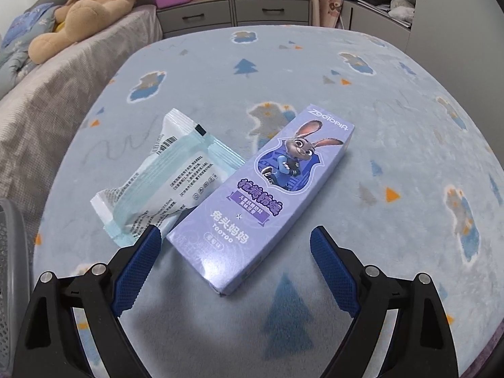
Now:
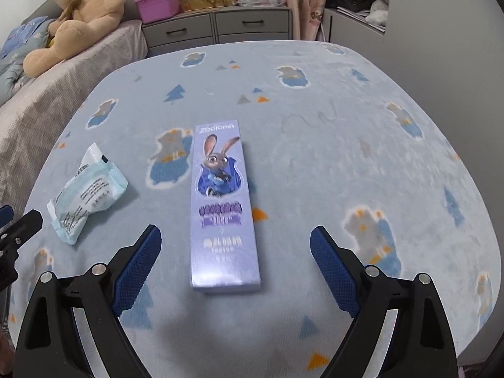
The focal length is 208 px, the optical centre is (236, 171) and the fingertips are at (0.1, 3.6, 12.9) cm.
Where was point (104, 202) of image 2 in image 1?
[209, 191]
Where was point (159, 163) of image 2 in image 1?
[264, 140]
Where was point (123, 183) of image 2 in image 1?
[235, 162]
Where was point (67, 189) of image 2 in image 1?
[143, 174]
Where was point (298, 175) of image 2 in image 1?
[406, 157]
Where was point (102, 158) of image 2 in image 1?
[197, 128]
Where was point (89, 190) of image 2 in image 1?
[186, 174]
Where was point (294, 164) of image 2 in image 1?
[400, 146]
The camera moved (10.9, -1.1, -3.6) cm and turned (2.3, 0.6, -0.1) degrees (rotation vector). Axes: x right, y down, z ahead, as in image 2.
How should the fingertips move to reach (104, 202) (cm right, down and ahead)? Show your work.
Match in image 1: (209, 191)
Lens distortion: too large to triangulate
Estimated depth ≈ 16.7 cm
Right of the camera ≈ -12.5 cm
Down from the camera ≈ 2.9 cm
From the fingertips = (right, down, depth) - fingertips = (-12.5, 2.9, 16.7) - (0.1, 3.6, 12.9) = (-12.6, -0.7, 3.8) cm
If I closed now, would that point be between the fingertips? no
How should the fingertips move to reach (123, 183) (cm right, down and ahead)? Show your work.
Match in image 1: (235, 162)
Lens distortion: too large to triangulate
Estimated depth ≈ 18.4 cm
Right of the camera ≈ -11.2 cm
Down from the camera ≈ 1.1 cm
From the fingertips = (right, down, depth) - fingertips = (-11.2, 1.1, 18.4) - (0.1, 3.6, 12.9) = (-11.3, -2.5, 5.5) cm
If I closed now, would that point be between the fingertips? no
